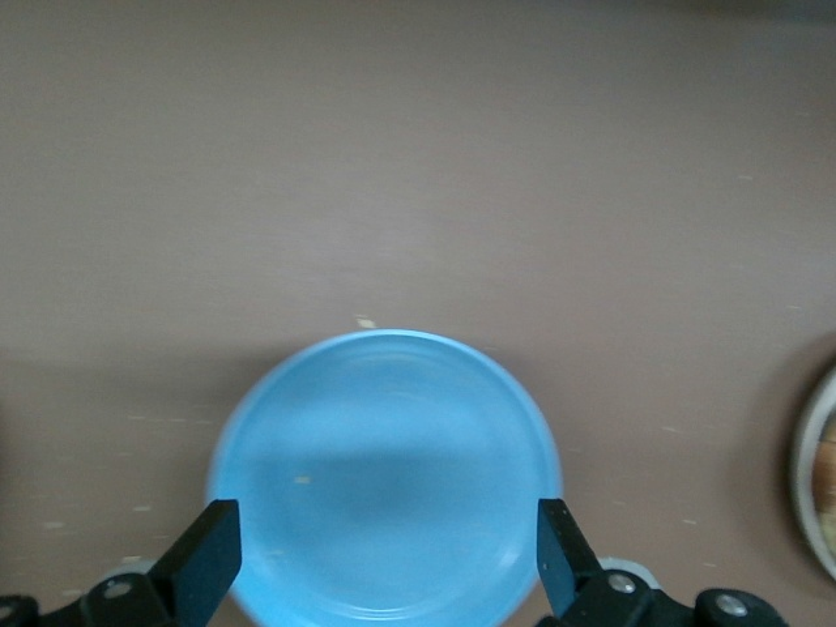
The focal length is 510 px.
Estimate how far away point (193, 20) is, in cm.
29.3
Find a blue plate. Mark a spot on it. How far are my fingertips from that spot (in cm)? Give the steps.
Where the fingertips would meet: at (391, 510), depth ≈ 16.4 cm
Blue plate: at (387, 463), depth ≈ 31.0 cm
Ahead = object depth - fingertip depth = 31.0 - 16.4 = 14.6 cm
Right of the fingertips ≈ -1.1 cm
Down from the fingertips ≈ 2.6 cm
Total distance = √(ahead² + right² + down²) = √(14.6² + (-1.1)² + 2.6²) = 14.9 cm
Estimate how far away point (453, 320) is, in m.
0.319
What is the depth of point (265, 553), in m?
0.297
